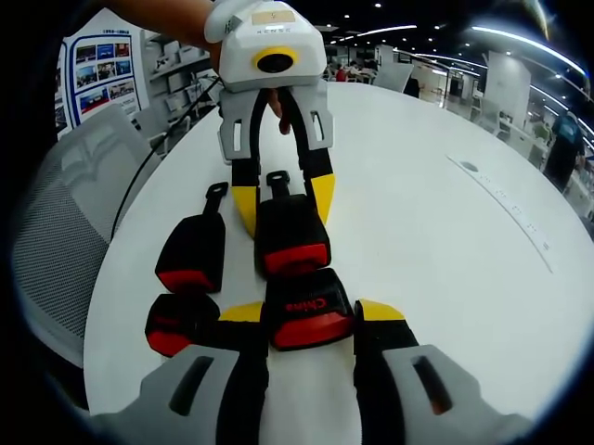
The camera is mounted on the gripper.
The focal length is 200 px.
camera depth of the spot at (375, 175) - 240 mm
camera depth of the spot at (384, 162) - 266 mm
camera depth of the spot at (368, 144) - 320 mm
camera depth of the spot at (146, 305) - 118 mm
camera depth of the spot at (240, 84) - 113 mm
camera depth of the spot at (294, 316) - 97 mm
